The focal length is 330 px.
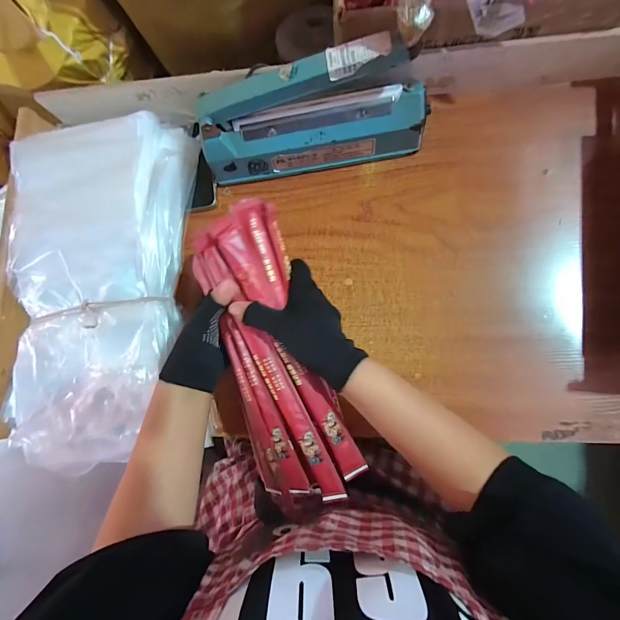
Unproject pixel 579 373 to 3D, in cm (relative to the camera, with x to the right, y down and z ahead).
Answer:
(34.5, 8.0, 41.3)

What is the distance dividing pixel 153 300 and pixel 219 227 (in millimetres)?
191

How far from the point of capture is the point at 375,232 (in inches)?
18.68

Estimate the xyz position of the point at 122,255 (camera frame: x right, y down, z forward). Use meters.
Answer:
(-0.252, -0.074, 0.446)

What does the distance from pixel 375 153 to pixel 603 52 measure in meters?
0.309

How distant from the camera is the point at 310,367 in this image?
357mm

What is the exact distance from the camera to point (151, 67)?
717 millimetres

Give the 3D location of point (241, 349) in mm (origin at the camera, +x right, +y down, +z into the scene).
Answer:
(-74, 43, 358)

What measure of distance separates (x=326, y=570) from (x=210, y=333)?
0.235 metres

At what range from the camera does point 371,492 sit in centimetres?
41.6

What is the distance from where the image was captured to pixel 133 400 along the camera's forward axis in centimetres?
41.3

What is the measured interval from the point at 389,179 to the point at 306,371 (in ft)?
1.024

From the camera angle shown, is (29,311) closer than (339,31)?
No

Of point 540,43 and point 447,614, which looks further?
point 540,43

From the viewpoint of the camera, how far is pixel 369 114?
42.0 centimetres

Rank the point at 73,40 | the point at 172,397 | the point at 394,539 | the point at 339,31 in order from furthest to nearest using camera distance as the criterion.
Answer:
the point at 73,40
the point at 339,31
the point at 172,397
the point at 394,539

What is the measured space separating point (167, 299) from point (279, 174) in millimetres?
246

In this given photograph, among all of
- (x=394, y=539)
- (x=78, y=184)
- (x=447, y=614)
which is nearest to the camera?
(x=447, y=614)

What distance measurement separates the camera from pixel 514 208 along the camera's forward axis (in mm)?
454

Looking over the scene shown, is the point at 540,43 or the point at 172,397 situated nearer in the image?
the point at 172,397

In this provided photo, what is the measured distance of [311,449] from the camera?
0.355 metres

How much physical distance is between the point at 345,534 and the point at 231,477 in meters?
0.244

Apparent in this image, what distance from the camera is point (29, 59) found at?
1.771 ft
